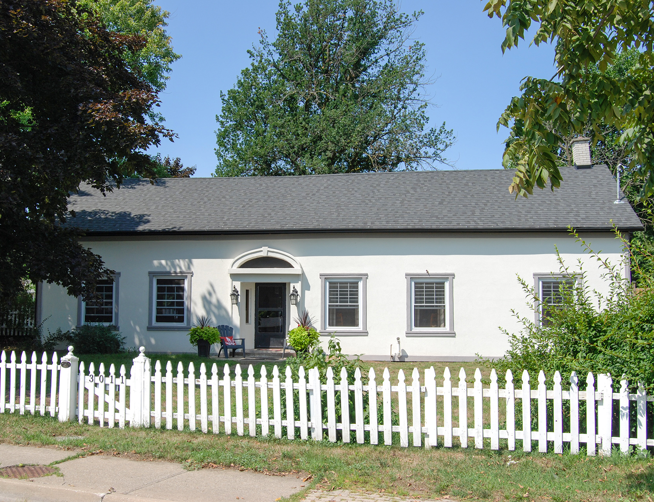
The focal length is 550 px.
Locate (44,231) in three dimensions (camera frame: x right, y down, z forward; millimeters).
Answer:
(-6044, -420, 11656)

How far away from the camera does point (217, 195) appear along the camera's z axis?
1817 cm

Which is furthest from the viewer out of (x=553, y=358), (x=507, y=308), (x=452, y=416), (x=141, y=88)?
(x=507, y=308)

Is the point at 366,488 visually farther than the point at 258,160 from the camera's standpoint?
No

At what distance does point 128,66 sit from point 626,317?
12861 millimetres

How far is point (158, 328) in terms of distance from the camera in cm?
1590

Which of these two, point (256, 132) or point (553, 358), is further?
point (256, 132)

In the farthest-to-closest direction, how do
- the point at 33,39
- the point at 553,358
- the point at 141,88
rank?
the point at 141,88, the point at 33,39, the point at 553,358

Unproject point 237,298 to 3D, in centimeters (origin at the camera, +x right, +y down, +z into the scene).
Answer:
(-257, 137, 1569)

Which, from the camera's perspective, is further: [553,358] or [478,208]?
[478,208]

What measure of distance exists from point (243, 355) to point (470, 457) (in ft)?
33.4

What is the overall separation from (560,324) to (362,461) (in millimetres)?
2800

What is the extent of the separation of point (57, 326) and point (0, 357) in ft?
25.9

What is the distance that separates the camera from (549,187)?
16.9m

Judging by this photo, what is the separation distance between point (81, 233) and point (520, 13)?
11.2m

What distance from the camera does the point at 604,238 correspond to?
14789mm

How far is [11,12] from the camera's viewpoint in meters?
10.1

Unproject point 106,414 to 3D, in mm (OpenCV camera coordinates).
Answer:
(-3040, 2255, 7520)

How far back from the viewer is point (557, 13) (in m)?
5.23

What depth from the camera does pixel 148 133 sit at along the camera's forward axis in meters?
11.1

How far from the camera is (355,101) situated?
3195 centimetres

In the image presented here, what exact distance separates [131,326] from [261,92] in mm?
20452

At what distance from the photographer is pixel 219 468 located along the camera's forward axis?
19.1 ft
